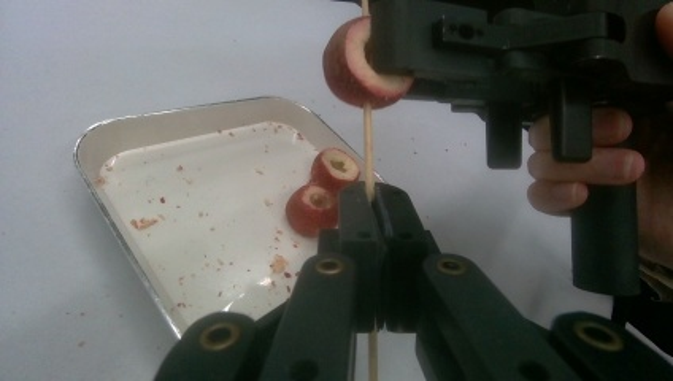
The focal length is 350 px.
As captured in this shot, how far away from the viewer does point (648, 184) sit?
0.15m

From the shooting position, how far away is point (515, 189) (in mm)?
334

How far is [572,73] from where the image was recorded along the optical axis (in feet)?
0.38

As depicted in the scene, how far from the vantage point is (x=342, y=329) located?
2.18 inches

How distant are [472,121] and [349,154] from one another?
0.783ft

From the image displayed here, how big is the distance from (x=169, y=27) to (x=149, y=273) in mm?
239

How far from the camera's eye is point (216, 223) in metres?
0.18

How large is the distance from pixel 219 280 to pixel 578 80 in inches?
6.44

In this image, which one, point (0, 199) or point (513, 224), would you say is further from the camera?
point (513, 224)

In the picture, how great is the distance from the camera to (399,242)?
3.16 inches

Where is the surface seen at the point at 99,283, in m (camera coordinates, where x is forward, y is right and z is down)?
(0.139, -0.097, 0.038)

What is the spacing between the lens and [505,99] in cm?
14.9

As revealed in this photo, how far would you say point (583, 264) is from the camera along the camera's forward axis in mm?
149

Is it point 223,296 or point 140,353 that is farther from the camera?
point 223,296

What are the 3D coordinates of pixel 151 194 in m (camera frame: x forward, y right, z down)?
(0.174, -0.094, 0.002)

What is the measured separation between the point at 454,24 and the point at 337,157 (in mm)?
128

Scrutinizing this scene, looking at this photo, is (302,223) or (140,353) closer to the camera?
(140,353)

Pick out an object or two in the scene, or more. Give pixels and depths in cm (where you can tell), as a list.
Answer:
- stick [365,143]
- tray [161,129]: 19.5 cm
